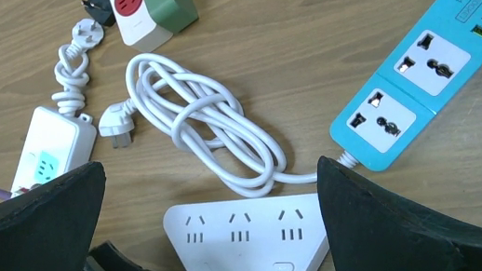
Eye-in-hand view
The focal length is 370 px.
**Would a hand coming straight in from the right edge of the frame pass the blue power strip near x=472, y=20's horizontal position before reaching the white power strip near x=252, y=253's?**
yes

**If a loop walks image rows from top to bottom, which of the blue power strip near x=472, y=20 or the white power strip near x=252, y=253 does it hit last?**
the white power strip

**If a sideways scanning beam hits the white power strip near x=252, y=253 after the blue power strip near x=472, y=20, is it travelling toward the left or right?**
left

